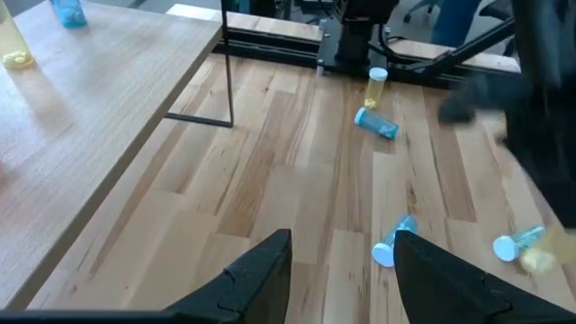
### Imagine a barrier running down the left edge of the frame. Which would be nearer to it sideways, the yellow bottle seen at (7, 41) or the blue bottle seen at (384, 247)?
the yellow bottle

### If the photo is flipped horizontally, on which side of the yellow bottle seen at (7, 41) would the blue bottle seen at (384, 247) appear: right or left?
left

